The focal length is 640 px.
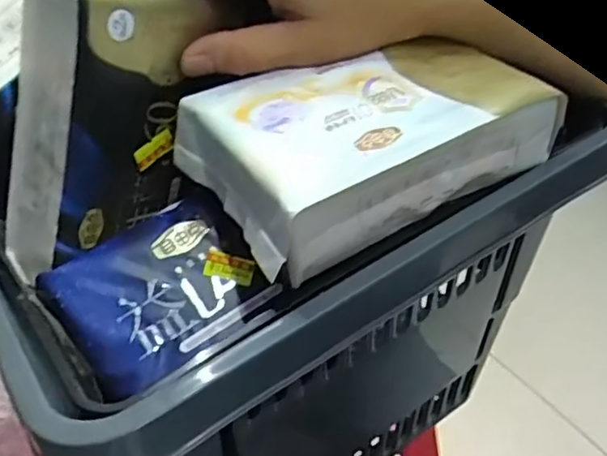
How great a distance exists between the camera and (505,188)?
287mm

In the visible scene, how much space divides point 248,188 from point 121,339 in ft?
0.286

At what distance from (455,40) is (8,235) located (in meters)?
0.240

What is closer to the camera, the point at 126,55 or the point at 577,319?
the point at 126,55

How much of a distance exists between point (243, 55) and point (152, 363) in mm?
139

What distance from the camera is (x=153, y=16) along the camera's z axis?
26.8 centimetres

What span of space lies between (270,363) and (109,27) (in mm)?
144

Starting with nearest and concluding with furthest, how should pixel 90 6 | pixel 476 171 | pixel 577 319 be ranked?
pixel 90 6 → pixel 476 171 → pixel 577 319

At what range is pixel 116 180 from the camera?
29.4 cm

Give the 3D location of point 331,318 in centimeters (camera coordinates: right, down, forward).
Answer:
(1.1, 3.5, 24.5)

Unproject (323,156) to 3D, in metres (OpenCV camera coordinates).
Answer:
(0.008, -0.027, 0.243)

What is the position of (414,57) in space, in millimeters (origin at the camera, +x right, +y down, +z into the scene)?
(51, -79, 294)

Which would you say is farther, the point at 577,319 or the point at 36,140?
the point at 577,319

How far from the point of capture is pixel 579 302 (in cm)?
74.7

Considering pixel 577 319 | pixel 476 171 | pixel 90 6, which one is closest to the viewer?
pixel 90 6

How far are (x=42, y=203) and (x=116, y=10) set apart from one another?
100 mm

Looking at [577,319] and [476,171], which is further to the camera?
[577,319]

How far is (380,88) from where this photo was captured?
0.276 meters

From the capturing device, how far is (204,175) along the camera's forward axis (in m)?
0.280

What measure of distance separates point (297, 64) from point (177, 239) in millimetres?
95

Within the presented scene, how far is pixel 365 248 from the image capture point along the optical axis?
26.7 cm

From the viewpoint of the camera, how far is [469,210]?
0.277 meters

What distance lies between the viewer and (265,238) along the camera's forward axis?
9.56 inches
